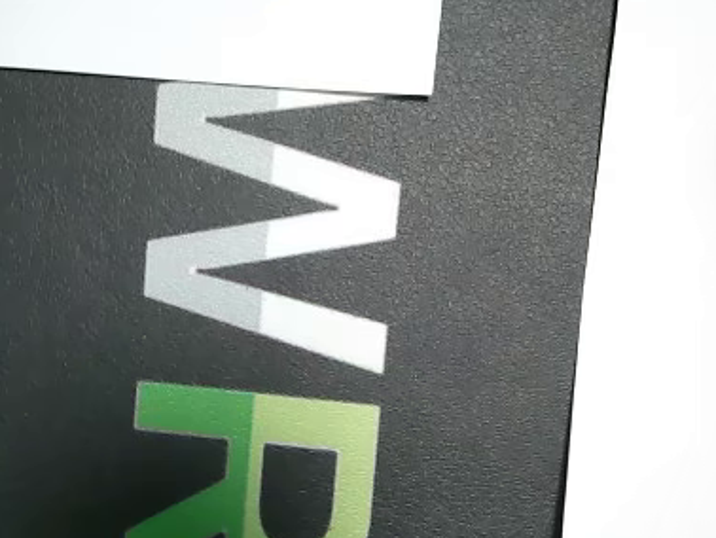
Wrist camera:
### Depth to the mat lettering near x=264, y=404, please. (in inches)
It's roughly 4.6in from the lens.

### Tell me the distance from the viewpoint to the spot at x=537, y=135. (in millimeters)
I'd say 120mm.

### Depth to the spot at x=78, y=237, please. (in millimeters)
I'd say 116mm.

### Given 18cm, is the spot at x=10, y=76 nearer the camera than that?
Yep

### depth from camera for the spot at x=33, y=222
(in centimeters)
The spot at x=33, y=222 sits about 11.6cm away.

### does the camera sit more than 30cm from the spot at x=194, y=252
Nope

